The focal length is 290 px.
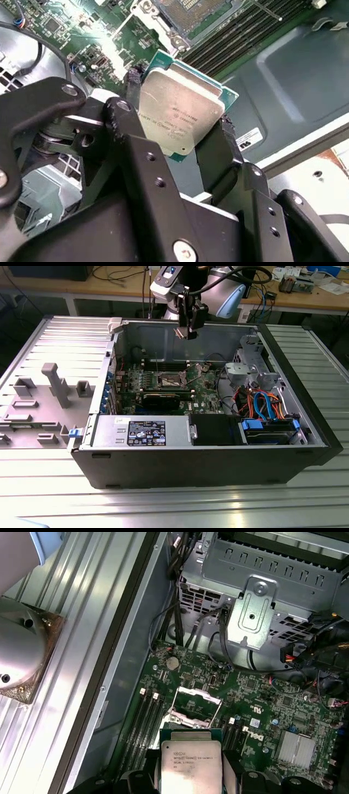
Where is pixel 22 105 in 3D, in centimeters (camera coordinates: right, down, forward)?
(-4.5, -0.7, 8.3)

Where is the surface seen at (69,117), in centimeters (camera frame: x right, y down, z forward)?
(-3.6, -0.5, 9.9)

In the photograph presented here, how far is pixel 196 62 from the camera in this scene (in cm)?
31.7

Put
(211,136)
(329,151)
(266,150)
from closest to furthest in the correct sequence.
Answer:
1. (211,136)
2. (266,150)
3. (329,151)

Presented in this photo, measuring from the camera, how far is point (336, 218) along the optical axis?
0.363m

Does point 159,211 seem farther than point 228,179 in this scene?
No

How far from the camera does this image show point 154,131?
152 mm

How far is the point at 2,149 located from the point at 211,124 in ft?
0.337

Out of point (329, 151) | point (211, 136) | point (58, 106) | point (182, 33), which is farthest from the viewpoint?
point (329, 151)

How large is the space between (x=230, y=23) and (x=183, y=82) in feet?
0.604

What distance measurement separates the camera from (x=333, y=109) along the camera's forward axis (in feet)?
0.688

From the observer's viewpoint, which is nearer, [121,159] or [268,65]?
[121,159]

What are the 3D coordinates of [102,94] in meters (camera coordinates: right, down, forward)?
(-0.031, -0.016, 0.125)

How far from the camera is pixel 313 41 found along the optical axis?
0.274 metres

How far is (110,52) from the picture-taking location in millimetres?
309

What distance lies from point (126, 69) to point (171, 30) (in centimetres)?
6.7

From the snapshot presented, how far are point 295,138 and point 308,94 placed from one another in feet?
0.148

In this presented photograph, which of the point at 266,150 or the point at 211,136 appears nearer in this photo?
the point at 211,136

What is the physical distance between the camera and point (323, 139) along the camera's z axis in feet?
0.641

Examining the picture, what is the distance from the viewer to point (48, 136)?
10.1 centimetres

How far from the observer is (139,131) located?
103 mm

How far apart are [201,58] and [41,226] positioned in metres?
0.241

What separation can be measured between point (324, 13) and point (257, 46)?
66 mm
